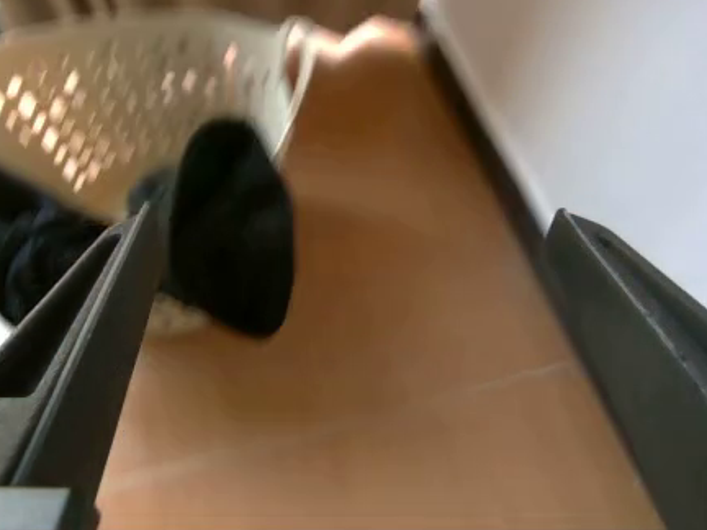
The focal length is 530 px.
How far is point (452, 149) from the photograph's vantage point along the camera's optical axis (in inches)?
41.28

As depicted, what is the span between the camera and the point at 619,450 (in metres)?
0.79

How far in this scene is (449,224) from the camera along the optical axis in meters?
0.97

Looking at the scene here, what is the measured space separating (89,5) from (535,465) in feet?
3.31

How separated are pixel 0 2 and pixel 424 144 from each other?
2.535 feet

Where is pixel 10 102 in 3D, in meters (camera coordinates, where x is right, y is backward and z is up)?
(-0.452, -0.660, 0.215)

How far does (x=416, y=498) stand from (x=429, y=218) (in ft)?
1.55

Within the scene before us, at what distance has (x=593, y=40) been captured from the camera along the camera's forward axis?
70.5cm

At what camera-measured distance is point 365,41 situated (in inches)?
45.95

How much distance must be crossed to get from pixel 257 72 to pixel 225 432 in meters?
0.52

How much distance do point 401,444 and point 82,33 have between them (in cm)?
72.3

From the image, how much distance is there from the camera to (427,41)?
1.13 metres

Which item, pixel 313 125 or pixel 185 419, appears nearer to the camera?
pixel 185 419

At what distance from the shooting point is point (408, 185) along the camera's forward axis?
1.01 meters

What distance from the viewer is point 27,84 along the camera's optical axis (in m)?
0.67

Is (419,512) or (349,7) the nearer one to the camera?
(419,512)

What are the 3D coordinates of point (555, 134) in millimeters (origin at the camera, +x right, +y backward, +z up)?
(303, -813, 196)

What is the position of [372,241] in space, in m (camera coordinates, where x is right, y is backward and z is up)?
(0.032, -0.949, 0.042)

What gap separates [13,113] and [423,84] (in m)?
0.78

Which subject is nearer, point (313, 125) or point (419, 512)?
point (419, 512)

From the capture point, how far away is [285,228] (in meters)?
0.56
